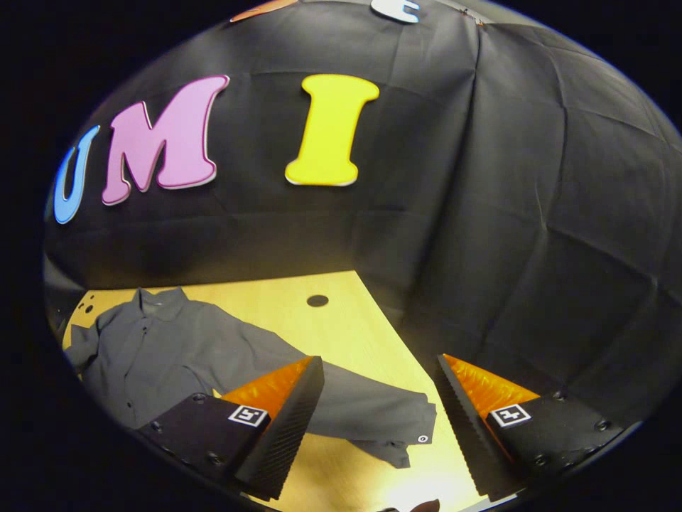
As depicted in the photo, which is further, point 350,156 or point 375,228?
point 375,228

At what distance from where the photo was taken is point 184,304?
46.4cm

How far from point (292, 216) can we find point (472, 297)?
488mm

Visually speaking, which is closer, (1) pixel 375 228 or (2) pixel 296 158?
(2) pixel 296 158

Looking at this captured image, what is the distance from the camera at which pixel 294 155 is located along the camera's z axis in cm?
44.3

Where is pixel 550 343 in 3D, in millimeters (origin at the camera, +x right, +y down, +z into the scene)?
(437, 215, 294)

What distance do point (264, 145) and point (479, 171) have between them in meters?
0.496

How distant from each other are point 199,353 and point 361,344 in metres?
0.311

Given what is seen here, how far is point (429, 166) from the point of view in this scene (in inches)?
20.49

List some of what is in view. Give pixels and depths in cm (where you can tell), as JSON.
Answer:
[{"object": "grey garment", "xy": [154, 348]}, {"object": "sleeve cuff", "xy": [417, 434]}, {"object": "table", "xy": [346, 313], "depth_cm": 47.0}]

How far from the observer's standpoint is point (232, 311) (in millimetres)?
466

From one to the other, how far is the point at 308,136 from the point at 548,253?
577mm

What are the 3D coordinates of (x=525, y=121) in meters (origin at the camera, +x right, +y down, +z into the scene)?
(0.426, -0.388, 0.320)

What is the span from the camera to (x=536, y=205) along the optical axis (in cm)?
34.2

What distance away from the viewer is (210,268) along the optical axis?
0.548m

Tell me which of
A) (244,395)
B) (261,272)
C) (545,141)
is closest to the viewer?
(244,395)

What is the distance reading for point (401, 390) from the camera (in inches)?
10.28

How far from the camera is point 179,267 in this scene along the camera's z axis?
1.688 feet
